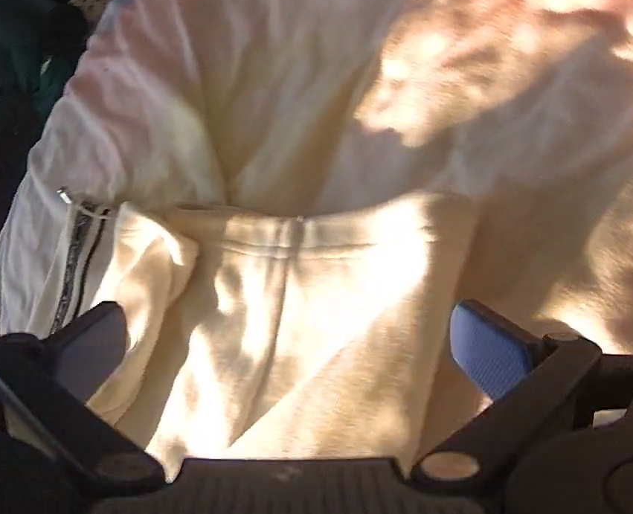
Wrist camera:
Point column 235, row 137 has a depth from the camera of 384 millimeters.
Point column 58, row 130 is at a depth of 621 millimeters.
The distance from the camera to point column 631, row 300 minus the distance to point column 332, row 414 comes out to -43 millimeters.
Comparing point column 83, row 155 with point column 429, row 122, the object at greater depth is point column 83, row 155.
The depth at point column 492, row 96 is 245 millimeters.
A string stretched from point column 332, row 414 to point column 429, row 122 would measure 149 millimeters.
